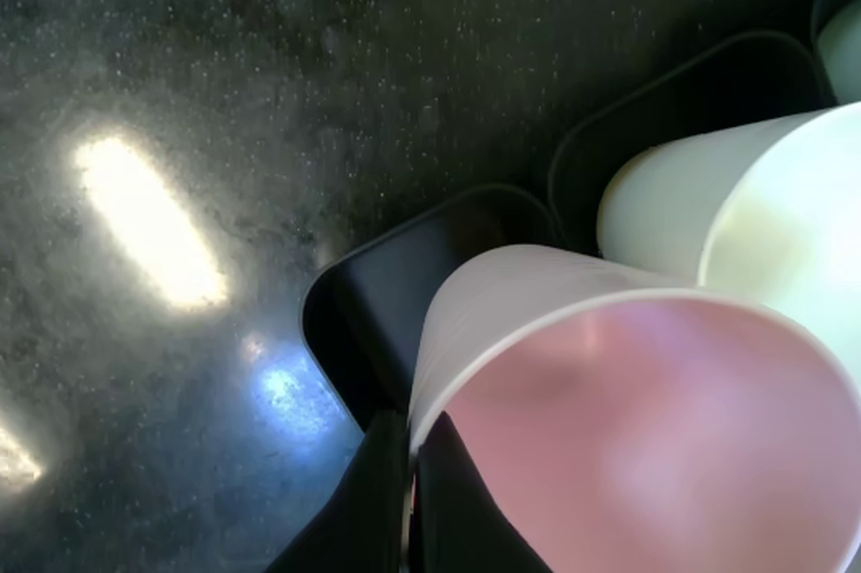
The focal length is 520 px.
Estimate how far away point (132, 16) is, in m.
0.178
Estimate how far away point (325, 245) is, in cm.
20.1
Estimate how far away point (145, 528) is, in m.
0.222
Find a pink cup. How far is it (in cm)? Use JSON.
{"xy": [660, 417], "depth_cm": 12.5}
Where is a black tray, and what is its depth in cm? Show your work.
Pixel: (753, 81)
Opposite edges: (552, 213), (805, 50)
Apparent size = sqrt((805 - 552)**2 + (213 - 50)**2) = 301 px
Physical size ~ 10.9 cm
Depth = focal length * physical size / apparent size = 520 * 10.9 / 301 = 18.8 cm
